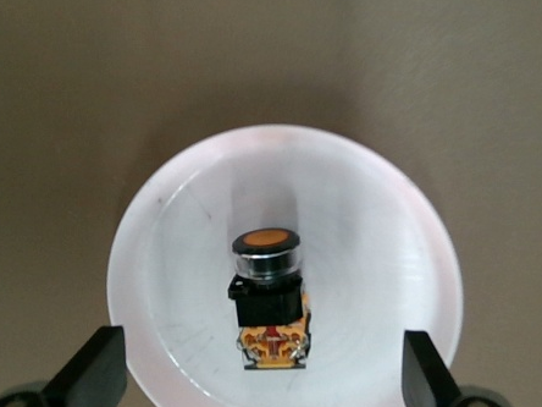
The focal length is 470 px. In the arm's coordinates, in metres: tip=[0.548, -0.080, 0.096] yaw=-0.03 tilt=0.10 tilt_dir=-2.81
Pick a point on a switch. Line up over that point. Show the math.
Switch: at (269, 297)
Where the gripper would land: (289, 270)
Offset right in the picture ≈ -0.011 m
Offset up in the picture ≈ -0.013 m
Picture right, in the arm's axes = (cos(yaw), sin(yaw)) = (cos(-0.03), sin(-0.03)) = (1.000, -0.030)
Picture up, in the arm's axes = (-sin(yaw), cos(yaw)) = (0.030, 1.000)
Move = offset right × picture right + offset up × picture up = -0.011 × (1.000, -0.030) + (-0.013) × (0.030, 1.000) = (-0.011, -0.013) m
Goal = tip + move = (0.548, -0.080) + (-0.011, -0.013) = (0.537, -0.093) m
Length of the move = √((-0.011)² + (-0.013)²) = 0.017 m
Lined up before moving (within 0.02 m)? 0.017 < 0.02, so yes
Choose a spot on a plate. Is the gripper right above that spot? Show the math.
Plate: at (396, 227)
Where the gripper would land: (289, 270)
Offset right in the picture ≈ 0.054 m
Offset up in the picture ≈ 0.016 m
Picture right, in the arm's axes = (cos(yaw), sin(yaw)) = (cos(-0.03), sin(-0.03)) = (1.000, -0.030)
Picture up, in the arm's axes = (-sin(yaw), cos(yaw)) = (0.030, 1.000)
Move = offset right × picture right + offset up × picture up = 0.054 × (1.000, -0.030) + 0.016 × (0.030, 1.000) = (0.054, 0.014) m
Goal = tip + move = (0.548, -0.080) + (0.054, 0.014) = (0.602, -0.066) m
Length of the move = √(0.054² + 0.014²) = 0.056 m
Lined up (within 0.02 m)? 0.056 ≥ 0.02, so no
